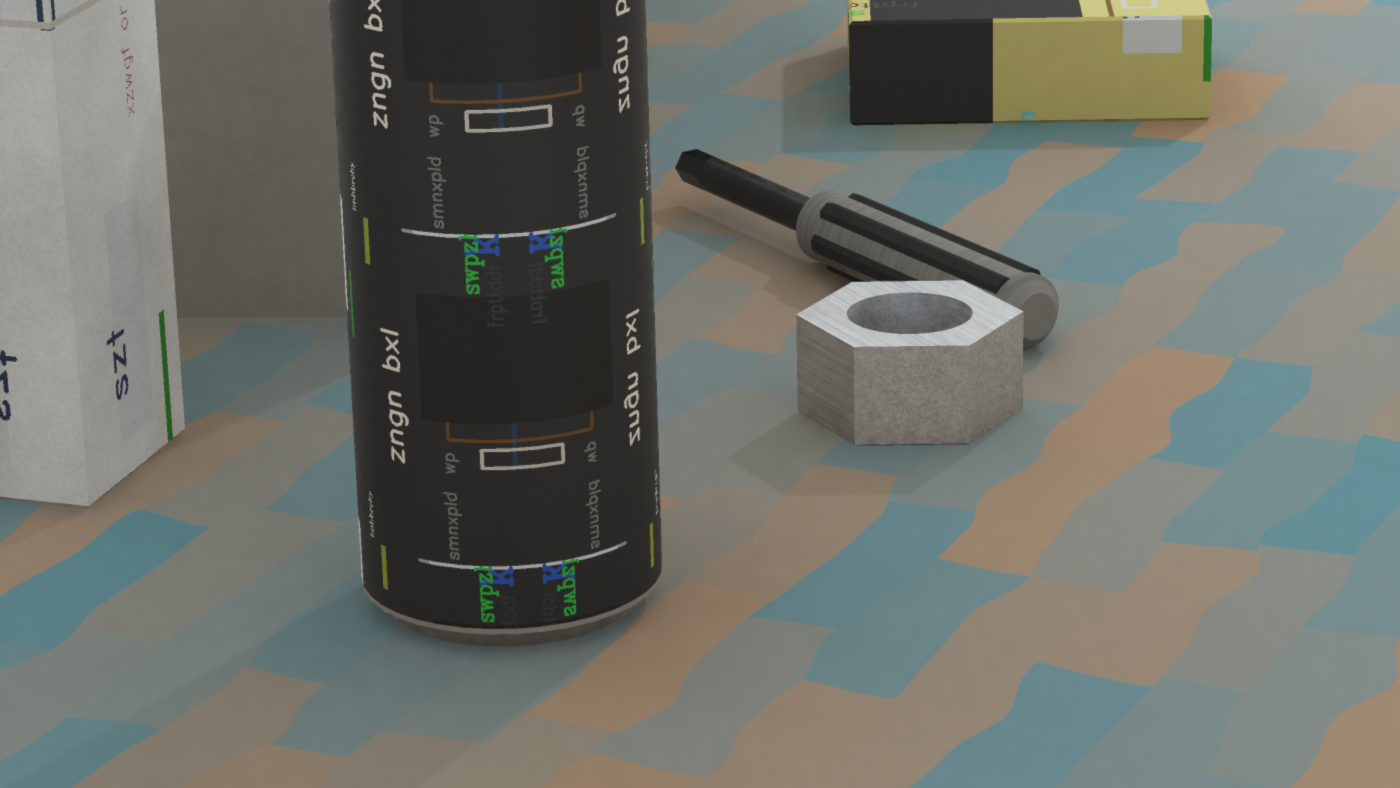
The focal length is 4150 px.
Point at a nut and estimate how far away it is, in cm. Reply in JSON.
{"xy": [910, 362], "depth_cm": 79.5}
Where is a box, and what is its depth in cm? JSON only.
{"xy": [1028, 61], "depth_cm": 99.6}
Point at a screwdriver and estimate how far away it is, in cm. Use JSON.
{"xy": [878, 240], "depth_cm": 87.6}
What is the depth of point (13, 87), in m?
0.754
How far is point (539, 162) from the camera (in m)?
0.683
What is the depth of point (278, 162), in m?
0.869
